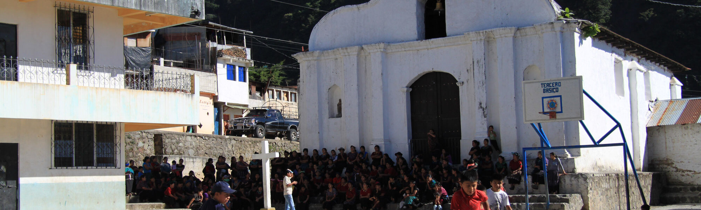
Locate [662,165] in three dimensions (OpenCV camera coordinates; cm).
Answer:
(927, 181, 2055)

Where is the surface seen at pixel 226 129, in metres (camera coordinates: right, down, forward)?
(-5.79, 1.14, 32.22)

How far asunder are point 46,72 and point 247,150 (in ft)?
49.4

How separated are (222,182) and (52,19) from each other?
9847 mm

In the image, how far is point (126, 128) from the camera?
1830cm

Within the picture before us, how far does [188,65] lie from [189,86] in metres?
22.8

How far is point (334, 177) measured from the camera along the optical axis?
1838 centimetres

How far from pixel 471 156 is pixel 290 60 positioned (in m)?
34.5

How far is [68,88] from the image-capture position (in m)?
14.8

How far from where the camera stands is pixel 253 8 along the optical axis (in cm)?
5144

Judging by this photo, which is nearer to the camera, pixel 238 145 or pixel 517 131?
pixel 517 131

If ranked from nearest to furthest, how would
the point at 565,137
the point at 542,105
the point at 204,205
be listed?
the point at 204,205 → the point at 542,105 → the point at 565,137

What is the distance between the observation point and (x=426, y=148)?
1936cm

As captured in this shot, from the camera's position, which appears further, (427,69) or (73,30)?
(427,69)

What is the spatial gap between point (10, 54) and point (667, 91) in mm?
20990

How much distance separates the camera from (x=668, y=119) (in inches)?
817

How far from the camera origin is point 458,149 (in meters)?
18.9

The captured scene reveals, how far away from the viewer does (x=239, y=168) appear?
19.8 meters

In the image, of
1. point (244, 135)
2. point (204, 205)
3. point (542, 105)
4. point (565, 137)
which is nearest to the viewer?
point (204, 205)

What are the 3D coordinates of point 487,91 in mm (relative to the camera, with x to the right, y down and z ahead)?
(3587, -363, 18109)

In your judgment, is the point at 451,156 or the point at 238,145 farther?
the point at 238,145

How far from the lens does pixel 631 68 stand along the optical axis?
2078 centimetres

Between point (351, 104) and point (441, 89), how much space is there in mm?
2688
